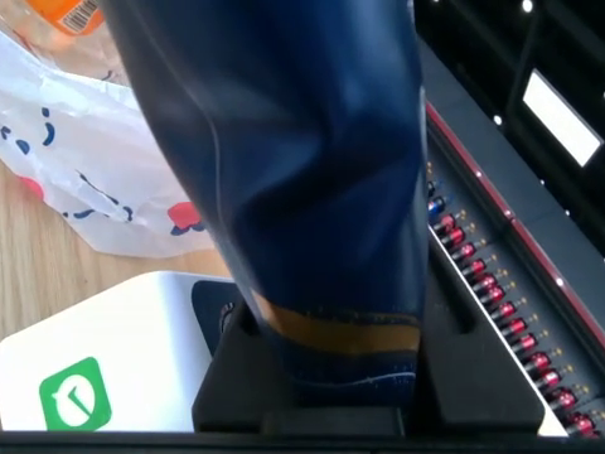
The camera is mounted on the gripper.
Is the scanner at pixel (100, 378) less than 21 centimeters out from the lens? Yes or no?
Yes.
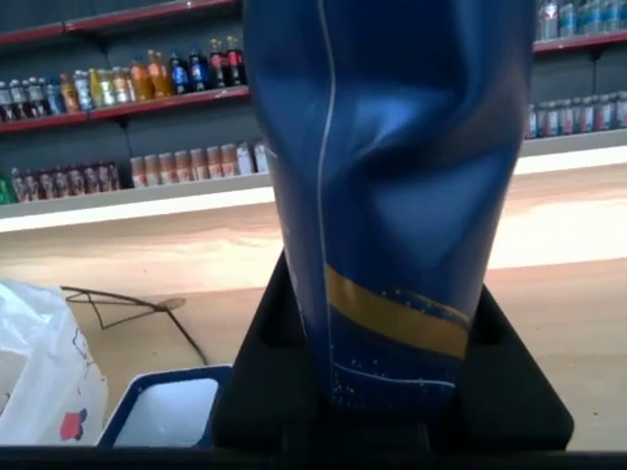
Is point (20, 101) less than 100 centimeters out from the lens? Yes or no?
No.
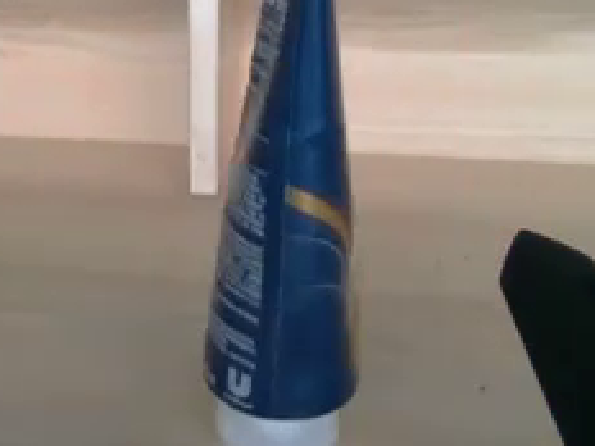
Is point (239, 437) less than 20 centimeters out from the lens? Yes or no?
No.
